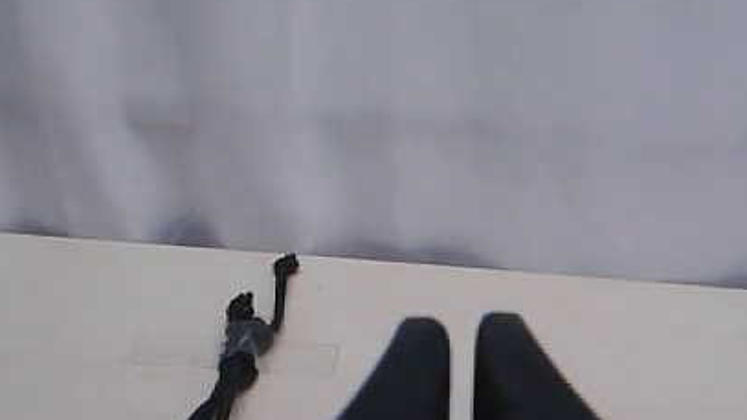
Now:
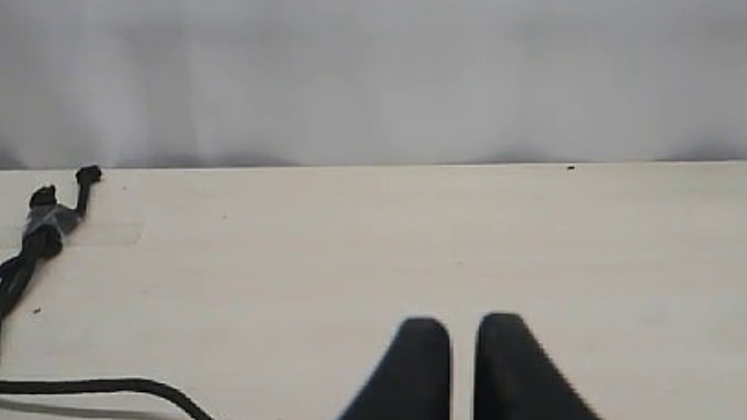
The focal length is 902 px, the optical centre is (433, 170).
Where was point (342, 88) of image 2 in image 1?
[559, 193]
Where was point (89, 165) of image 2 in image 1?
[286, 255]
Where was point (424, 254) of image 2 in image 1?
out of view
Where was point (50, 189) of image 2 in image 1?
[247, 297]
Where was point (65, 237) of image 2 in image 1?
[260, 360]
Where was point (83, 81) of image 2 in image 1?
[283, 166]
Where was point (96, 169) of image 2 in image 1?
[293, 259]
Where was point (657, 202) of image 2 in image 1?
out of view
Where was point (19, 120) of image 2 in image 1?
[218, 198]
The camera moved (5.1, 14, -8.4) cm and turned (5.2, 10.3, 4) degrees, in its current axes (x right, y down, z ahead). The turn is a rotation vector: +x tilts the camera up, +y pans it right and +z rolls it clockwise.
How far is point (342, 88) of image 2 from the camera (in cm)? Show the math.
Same point in image 1: (559, 193)
Lens distortion: small
Without the rotation = (559, 193) rotated by (-5.2, -10.3, -4) degrees = (400, 272)
Disparity in y = 272 - 88 = 184 px
Pixels from centre = 272 - 170 = 102 px
Depth = (focal length × move down - pixels from centre × move ahead) / disparity = (902 × 14 - 102 × (-8.4)) / 184 = (12628 - (-856.8)) / 184 = 13484.8 / 184 = 73.3 cm
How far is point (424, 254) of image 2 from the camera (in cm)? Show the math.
Same point in image 1: out of view, so can't triangulate
Depth by eye ≈ 61.5 cm
